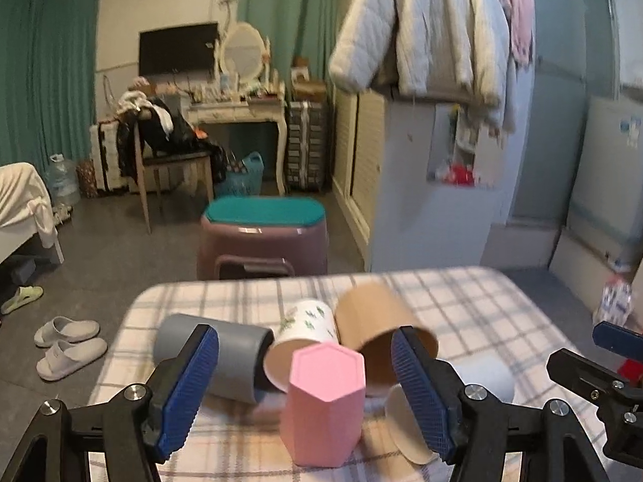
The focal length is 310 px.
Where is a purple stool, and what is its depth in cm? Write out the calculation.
Location: (249, 237)
Edge pixels: (200, 238), (327, 238)
Size in the image = 327 - 200 = 127 px
Physical size: about 31.9 cm
Distance = focal length * physical size / size in the image = 310 * 31.9 / 127 = 77.9 cm
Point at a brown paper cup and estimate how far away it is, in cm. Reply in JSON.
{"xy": [370, 311], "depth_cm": 27.5}
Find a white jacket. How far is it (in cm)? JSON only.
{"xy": [458, 1], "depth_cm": 72.1}
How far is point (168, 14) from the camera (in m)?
1.998
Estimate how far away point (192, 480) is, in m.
0.186
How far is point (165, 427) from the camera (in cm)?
6.4
